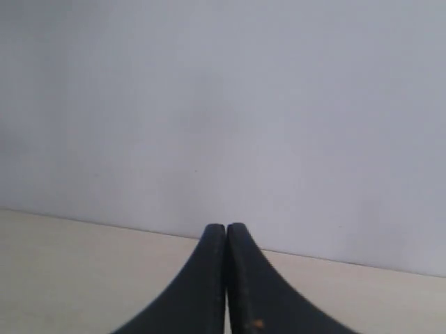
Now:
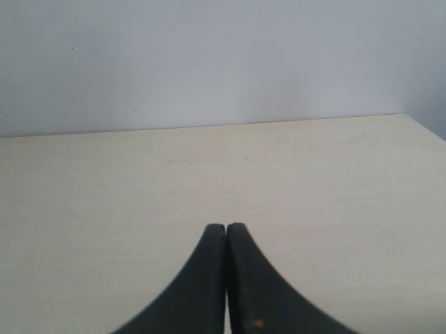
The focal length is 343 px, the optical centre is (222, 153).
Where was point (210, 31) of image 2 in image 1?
[321, 179]
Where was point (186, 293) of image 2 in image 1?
on the gripper
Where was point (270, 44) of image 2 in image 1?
[379, 199]
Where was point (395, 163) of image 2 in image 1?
out of view
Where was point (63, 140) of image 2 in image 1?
[173, 242]
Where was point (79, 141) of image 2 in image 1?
[187, 247]
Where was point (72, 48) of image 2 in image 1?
[199, 171]
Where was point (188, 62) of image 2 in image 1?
[295, 200]
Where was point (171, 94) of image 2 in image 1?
[274, 221]
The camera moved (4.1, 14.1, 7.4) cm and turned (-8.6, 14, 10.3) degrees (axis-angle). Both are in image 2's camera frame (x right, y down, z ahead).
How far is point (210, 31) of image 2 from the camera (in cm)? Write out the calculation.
In image 1: (321, 179)
Lens distortion: small
Without the rotation = (321, 179) rotated by (8.6, -14, -10.3) degrees = (233, 117)
Parallax in y = 117 - 31 = 86 px
Pixels from centre = 117 - 153 = -36 px
Depth = (focal length × move down - pixels from centre × move ahead) / parallax = (343 × 14.1 - (-36) × 7.4) / 86 = (4836.3 - (-266.4)) / 86 = 5102.7 / 86 = 59.3 cm
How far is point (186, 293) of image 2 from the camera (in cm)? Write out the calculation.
In image 1: it moves with the camera, so can't triangulate
Estimated depth ≈ 7.5 cm
